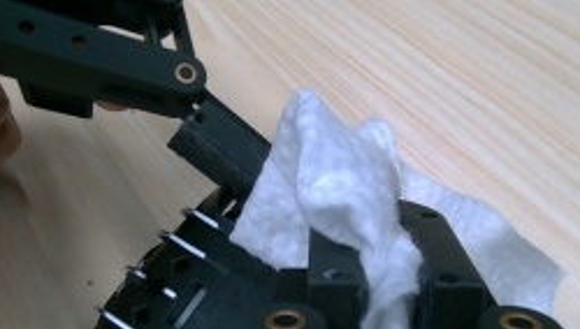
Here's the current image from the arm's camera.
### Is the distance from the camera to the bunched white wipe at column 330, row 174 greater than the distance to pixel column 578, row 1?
no

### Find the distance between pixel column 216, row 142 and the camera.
Roughly 12.6 cm.

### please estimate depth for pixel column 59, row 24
Roughly 11.4 cm.

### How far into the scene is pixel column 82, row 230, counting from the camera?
That's 18.0 cm.

